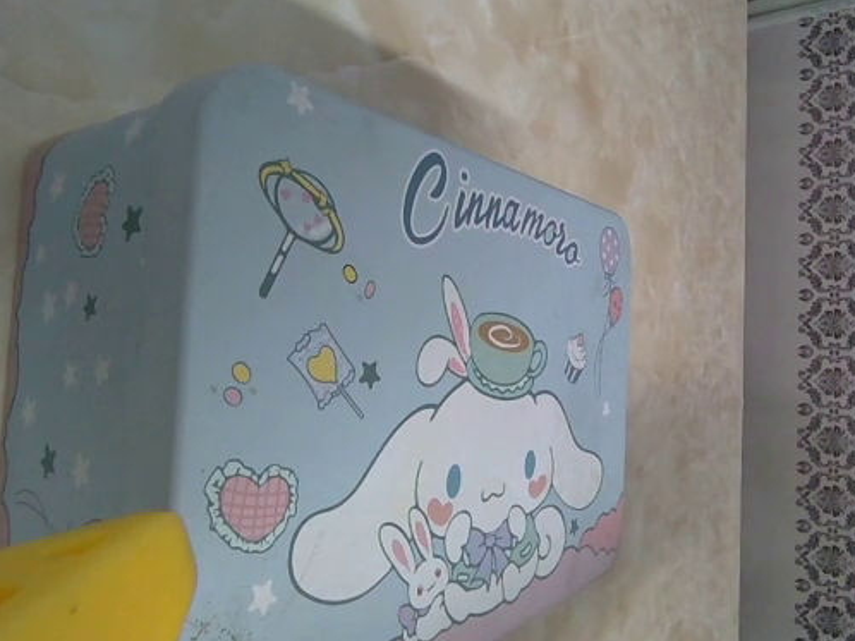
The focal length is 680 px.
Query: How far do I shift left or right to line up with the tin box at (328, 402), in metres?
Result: Maybe 0.04 metres to the left.
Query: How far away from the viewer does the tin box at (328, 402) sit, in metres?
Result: Roughly 0.13 metres from the viewpoint.
